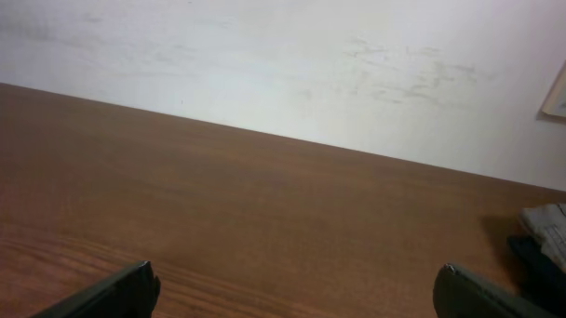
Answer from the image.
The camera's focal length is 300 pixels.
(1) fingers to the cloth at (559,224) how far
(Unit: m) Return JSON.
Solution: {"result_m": 0.404}
